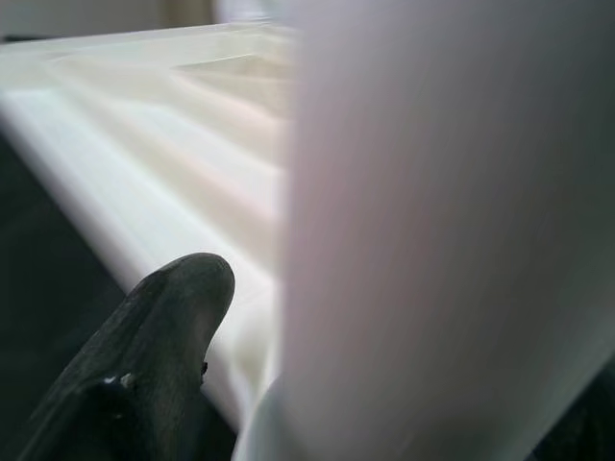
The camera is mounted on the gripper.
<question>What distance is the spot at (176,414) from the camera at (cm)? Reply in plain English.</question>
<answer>Roughly 6.6 cm.</answer>
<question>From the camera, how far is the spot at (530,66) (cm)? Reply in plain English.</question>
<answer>The depth is 9.4 cm.</answer>
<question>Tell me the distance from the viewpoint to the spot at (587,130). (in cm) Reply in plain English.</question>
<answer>I'd estimate 7.9 cm.</answer>
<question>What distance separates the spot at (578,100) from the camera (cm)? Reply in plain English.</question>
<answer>Roughly 8.1 cm.</answer>
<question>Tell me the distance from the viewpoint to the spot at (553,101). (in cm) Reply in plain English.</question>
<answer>It's about 8.6 cm away.</answer>
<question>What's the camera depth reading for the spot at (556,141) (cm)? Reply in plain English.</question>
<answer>The camera is 8.4 cm from the spot at (556,141).</answer>
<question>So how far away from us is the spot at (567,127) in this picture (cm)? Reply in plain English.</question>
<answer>Close to 8.2 cm.</answer>
